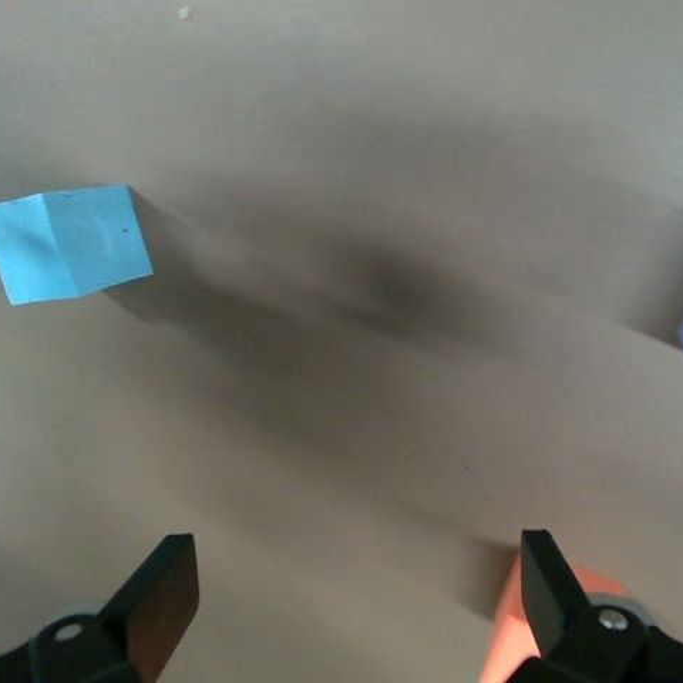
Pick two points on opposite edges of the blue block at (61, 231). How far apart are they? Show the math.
True size ~ 5.9 cm
Edge pixels: (53, 192), (76, 297)
Size in pixels = sqrt((76 - 53)**2 + (297 - 192)**2) = 107 px
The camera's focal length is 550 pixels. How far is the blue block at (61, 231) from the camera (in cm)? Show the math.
Depth = focal length * true size / size in pixels = 550 * 5.9 / 107 = 30.3 cm
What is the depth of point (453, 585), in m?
0.373
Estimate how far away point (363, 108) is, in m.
0.288
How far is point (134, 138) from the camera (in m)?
0.341
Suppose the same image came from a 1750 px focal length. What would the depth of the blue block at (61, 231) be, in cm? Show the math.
Depth = focal length * true size / size in pixels = 1750 * 5.9 / 107 = 96.5 cm
